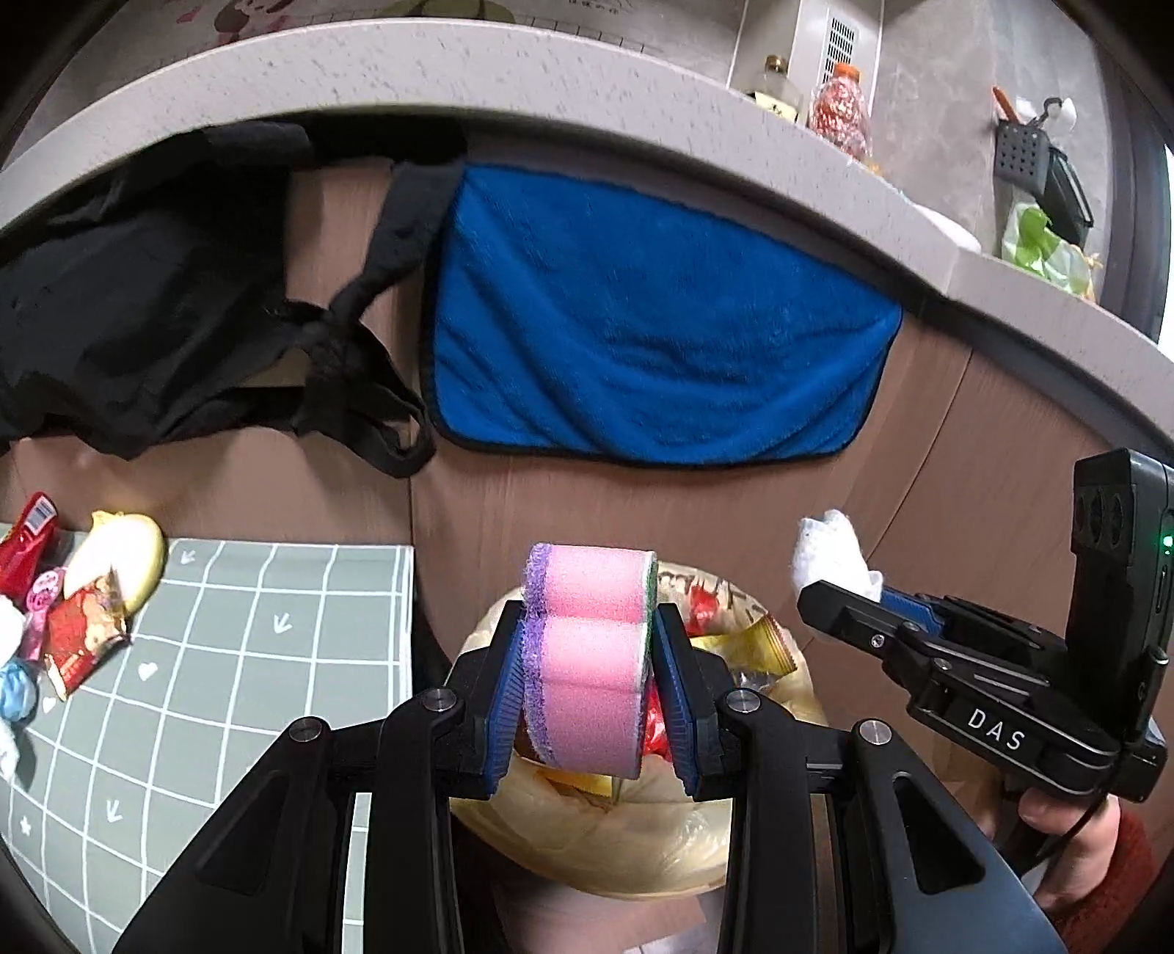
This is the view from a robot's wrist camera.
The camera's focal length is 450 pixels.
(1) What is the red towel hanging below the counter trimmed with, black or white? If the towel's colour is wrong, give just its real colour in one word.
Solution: Blue
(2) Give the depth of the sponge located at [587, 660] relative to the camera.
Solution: 0.098 m, roughly.
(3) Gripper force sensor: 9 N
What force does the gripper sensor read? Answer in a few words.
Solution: 9 N
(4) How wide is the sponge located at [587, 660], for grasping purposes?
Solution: It measures about 0.029 m.
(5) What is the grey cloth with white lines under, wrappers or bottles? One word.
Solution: Wrappers
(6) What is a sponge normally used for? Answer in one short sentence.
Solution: It is used for scrubbing and cleaning dishes or surfaces.
